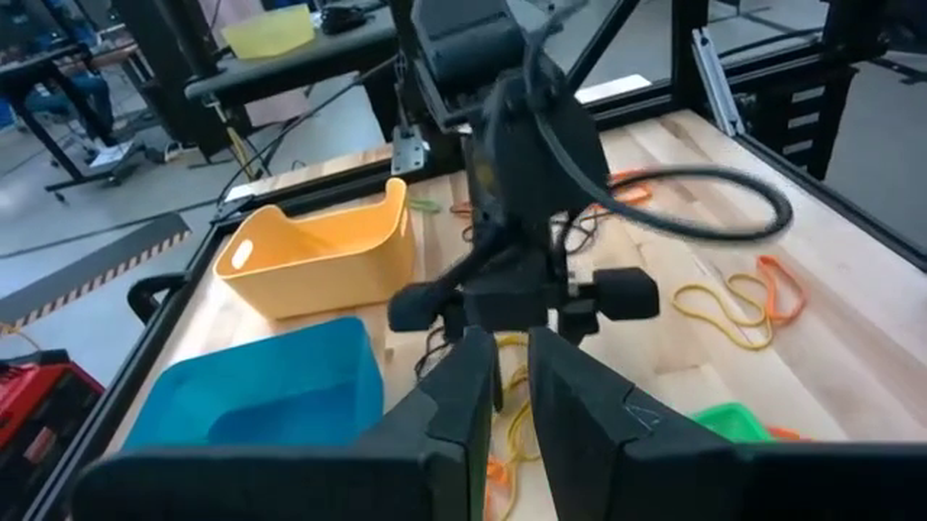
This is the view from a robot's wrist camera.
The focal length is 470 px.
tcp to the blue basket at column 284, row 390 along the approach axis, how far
263 mm.
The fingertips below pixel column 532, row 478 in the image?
No.
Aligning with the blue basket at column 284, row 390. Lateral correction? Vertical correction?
Left by 177 mm; down by 196 mm.
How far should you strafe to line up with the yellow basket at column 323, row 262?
Left by 150 mm.
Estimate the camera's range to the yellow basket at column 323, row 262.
451 mm.
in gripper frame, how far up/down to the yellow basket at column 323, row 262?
Down by 96 mm.
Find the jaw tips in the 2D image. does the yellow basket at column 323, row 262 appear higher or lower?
Higher.
